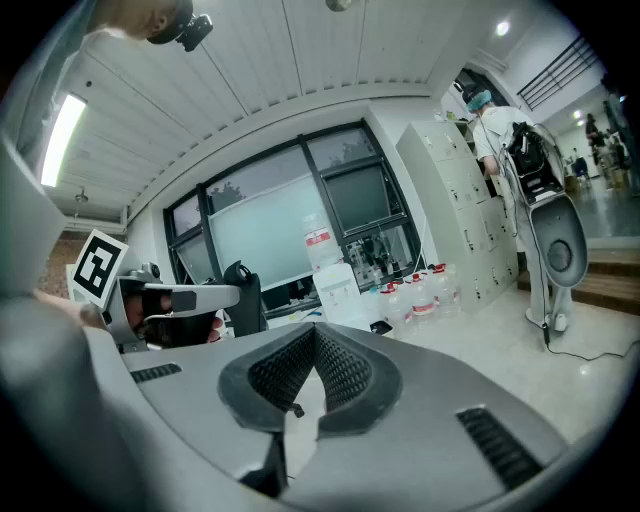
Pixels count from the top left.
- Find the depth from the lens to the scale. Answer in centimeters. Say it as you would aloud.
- No scale in view.
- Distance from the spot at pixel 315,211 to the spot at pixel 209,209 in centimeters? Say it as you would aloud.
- One hundred sixty-two centimetres.
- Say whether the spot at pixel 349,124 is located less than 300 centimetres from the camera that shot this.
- Yes.
